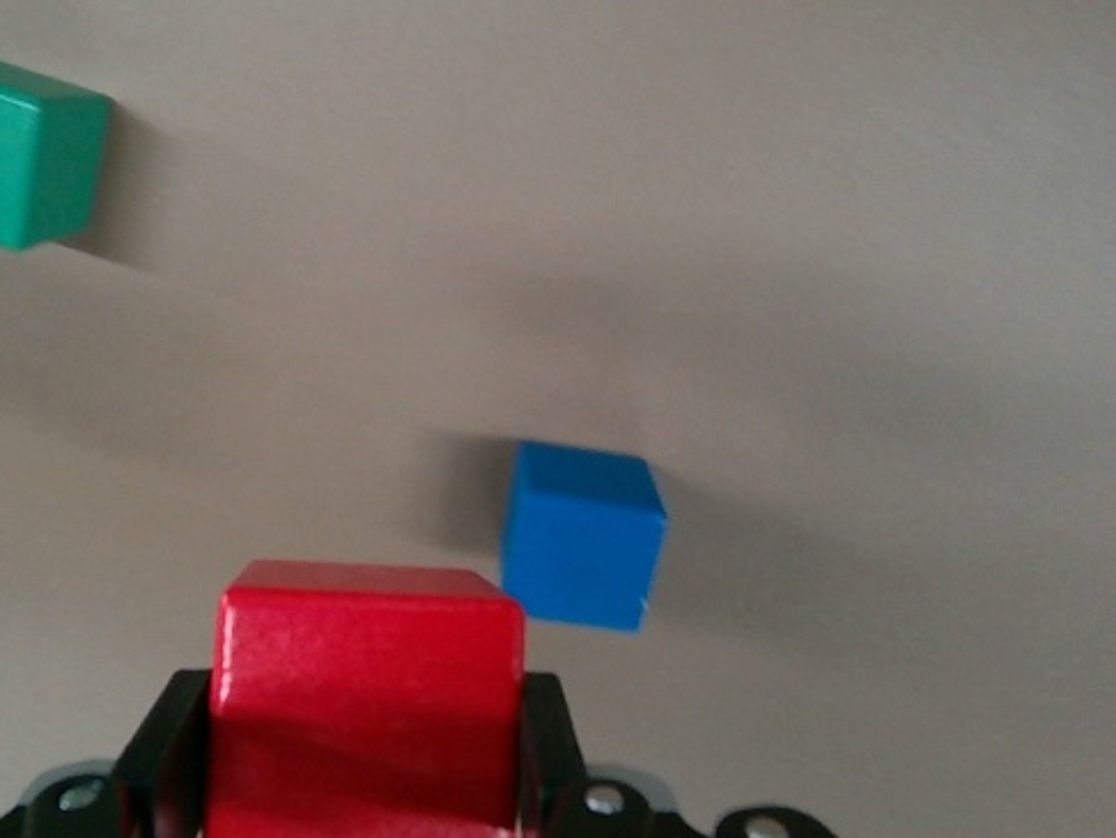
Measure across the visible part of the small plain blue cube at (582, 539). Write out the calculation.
Real size: about 6.5 cm
Endpoints: (569, 622), (596, 450)
Apparent size = sqrt((596 - 569)^2 + (622 - 450)^2) = 174 px
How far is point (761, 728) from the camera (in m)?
0.38
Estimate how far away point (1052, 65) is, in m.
0.28
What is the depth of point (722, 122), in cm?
29.9
